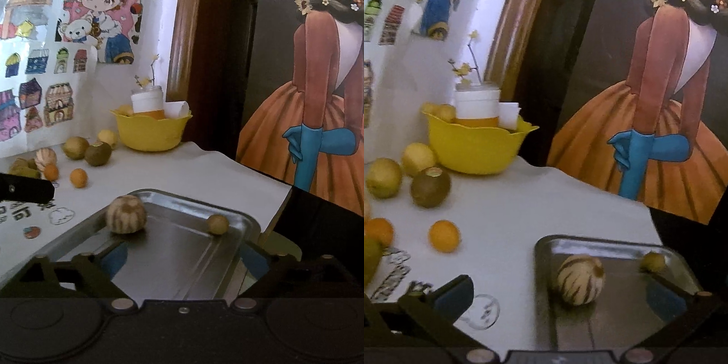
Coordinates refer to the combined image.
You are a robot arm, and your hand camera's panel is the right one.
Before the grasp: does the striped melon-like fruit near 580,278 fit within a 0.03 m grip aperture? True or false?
false
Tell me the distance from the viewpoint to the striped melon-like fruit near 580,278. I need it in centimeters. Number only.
24.6
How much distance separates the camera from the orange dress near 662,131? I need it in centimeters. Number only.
74.3
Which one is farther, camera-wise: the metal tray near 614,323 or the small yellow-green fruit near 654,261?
small yellow-green fruit
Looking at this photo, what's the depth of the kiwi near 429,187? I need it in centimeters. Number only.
31.8
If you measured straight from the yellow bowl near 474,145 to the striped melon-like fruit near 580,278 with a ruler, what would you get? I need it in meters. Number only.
0.275
